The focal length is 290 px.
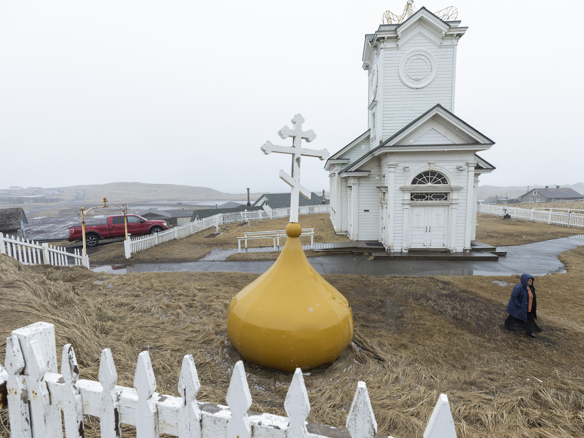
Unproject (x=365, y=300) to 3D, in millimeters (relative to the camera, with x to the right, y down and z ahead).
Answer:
(1762, 1950, 6842)

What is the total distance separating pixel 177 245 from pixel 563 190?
321 ft

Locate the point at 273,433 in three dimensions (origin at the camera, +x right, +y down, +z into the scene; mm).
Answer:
(-80, 955, 1281)

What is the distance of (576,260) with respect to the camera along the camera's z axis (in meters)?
10.8

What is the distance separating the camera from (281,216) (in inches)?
1183

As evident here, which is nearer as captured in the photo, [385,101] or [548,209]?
[385,101]

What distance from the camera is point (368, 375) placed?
348cm

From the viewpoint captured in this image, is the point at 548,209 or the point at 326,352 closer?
the point at 326,352

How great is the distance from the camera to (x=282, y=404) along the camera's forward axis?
2.91 meters

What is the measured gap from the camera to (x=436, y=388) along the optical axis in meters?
3.20

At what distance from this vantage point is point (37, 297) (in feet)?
13.6

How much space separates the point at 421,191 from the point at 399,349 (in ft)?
28.7

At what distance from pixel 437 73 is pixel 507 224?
1522 cm

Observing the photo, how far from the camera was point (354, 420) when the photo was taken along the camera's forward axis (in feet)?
3.88

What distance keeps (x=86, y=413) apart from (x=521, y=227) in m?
25.3

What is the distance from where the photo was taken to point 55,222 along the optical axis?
75626mm

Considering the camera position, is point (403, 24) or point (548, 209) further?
point (548, 209)

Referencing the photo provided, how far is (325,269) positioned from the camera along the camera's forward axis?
9891 millimetres

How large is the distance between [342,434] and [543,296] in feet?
28.2

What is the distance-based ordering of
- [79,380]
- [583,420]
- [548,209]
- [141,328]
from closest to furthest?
[79,380], [583,420], [141,328], [548,209]

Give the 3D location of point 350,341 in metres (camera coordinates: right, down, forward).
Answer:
(0.78, 1.64, 3.81)

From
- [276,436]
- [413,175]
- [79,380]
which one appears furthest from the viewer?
[413,175]

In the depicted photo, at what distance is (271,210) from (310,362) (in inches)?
1003
